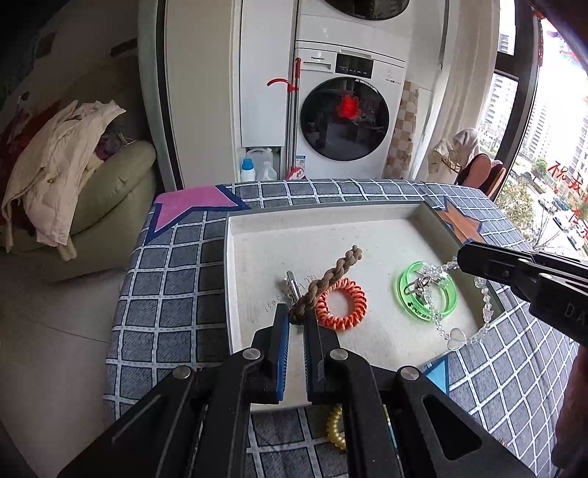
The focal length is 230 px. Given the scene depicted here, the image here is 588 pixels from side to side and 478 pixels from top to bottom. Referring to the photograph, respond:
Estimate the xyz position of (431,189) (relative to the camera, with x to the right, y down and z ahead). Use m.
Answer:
(0.285, -0.131, 0.409)

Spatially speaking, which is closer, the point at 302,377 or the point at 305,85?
the point at 302,377

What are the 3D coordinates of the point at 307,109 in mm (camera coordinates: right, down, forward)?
(55, -720, 984)

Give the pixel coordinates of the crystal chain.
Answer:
(452, 333)

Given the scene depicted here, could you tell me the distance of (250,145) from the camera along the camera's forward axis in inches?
44.65

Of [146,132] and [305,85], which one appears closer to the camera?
[146,132]

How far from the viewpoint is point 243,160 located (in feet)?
3.676

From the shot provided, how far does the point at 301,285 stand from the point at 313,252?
0.158ft

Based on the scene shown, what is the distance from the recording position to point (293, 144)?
38.80 inches

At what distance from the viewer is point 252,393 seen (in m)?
0.062

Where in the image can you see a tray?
[235, 279]

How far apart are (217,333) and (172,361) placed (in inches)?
2.10

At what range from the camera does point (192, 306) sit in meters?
0.211

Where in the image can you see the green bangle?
(428, 291)

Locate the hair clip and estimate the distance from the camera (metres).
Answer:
(291, 282), 0.221 metres

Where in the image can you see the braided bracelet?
(327,279)

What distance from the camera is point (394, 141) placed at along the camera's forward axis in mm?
1200

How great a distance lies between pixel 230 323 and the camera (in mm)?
168

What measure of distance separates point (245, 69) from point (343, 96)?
50.7cm

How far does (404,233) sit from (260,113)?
3.454 feet

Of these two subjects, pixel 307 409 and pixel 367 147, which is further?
pixel 367 147

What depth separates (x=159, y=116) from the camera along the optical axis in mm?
677
